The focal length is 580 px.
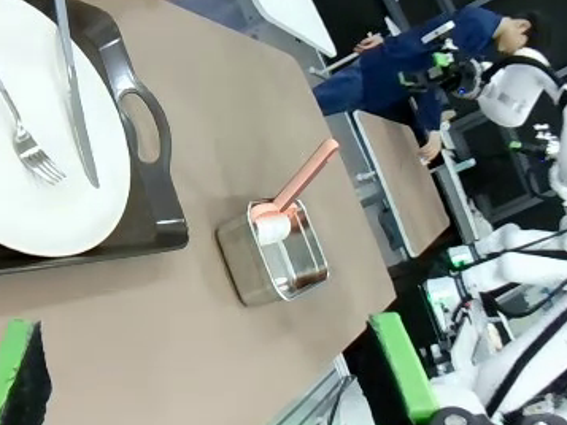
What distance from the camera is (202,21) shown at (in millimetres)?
912

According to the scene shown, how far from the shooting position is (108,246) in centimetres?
50.1

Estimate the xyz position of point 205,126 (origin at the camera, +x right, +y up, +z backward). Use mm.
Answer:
(-105, 117, -770)

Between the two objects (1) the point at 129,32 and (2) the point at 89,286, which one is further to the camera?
(1) the point at 129,32

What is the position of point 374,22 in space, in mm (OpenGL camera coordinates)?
(780, 1550, -4572)

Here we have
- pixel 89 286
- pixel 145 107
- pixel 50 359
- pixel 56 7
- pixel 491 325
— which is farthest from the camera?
pixel 491 325

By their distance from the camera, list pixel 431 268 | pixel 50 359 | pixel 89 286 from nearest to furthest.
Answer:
1. pixel 50 359
2. pixel 89 286
3. pixel 431 268

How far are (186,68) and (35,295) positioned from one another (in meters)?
0.46

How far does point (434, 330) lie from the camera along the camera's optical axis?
207.1 cm

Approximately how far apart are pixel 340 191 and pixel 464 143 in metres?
3.41

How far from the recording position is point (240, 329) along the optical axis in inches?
25.79

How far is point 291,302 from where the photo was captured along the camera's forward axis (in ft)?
2.61

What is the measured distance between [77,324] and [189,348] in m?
0.15

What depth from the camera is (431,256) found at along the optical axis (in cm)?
242.5

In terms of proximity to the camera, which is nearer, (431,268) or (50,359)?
(50,359)

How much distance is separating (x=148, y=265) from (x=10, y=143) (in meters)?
0.19

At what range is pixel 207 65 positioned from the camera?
85.6 cm

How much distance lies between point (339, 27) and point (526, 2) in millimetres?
1596

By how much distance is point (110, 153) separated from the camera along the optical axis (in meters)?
0.53

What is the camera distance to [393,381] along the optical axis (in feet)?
0.40

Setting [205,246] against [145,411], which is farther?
[205,246]

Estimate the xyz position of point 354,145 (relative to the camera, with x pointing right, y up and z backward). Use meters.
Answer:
(0.292, 0.269, -2.313)

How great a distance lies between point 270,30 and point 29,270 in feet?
3.82
